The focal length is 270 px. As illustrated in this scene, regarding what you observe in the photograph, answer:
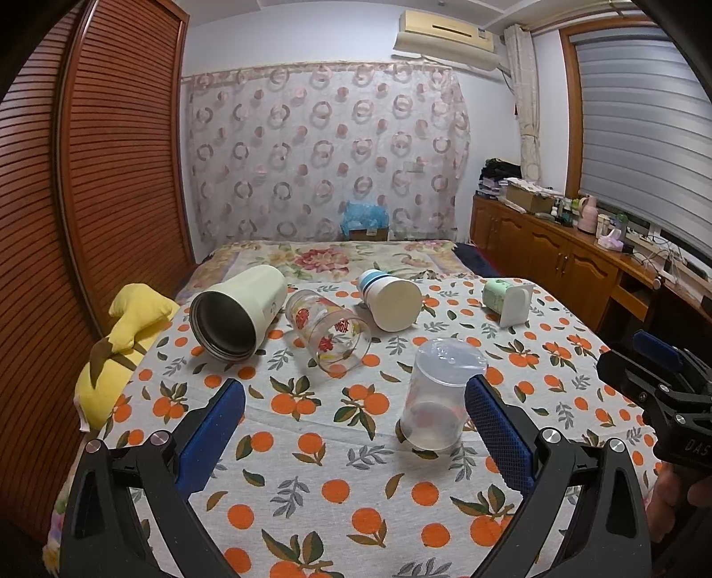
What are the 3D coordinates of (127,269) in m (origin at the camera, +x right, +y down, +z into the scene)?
(-0.798, -0.116, 0.708)

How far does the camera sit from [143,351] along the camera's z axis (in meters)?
0.444

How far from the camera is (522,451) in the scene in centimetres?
6.1

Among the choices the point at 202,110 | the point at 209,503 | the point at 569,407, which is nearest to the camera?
the point at 209,503

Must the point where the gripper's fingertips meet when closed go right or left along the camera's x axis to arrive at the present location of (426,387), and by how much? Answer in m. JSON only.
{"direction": "right", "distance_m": 0.049}

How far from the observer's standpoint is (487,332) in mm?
350

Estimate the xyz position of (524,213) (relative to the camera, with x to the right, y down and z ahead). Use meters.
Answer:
(1.147, -0.607, 1.529)

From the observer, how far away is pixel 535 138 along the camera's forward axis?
155.2 centimetres

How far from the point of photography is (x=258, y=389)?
261 millimetres

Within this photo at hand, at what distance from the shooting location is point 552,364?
28.1cm

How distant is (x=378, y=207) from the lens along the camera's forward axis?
6.920ft

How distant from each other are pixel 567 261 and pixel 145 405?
5.783 ft

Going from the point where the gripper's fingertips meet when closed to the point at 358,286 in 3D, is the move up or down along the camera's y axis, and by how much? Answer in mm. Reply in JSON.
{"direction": "up", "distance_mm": 58}

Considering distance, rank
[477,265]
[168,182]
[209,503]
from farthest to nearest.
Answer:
1. [477,265]
2. [168,182]
3. [209,503]

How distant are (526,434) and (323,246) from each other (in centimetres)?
146.5

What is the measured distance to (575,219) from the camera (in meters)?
1.382

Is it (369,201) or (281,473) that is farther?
(369,201)

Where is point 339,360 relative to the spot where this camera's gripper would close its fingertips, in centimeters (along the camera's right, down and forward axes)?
(-1.8, 3.1, 17.3)

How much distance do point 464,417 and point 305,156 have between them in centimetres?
214.4

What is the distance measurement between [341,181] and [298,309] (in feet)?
6.462

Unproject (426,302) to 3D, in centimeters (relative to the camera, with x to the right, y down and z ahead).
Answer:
(11.1, -0.1, 42.2)

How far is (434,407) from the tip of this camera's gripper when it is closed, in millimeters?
83

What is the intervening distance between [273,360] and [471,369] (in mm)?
217

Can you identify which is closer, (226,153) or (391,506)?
(391,506)

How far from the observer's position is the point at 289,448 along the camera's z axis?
20.4 centimetres

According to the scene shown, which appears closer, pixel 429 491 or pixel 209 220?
pixel 429 491

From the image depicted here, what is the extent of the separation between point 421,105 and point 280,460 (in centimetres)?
236.9
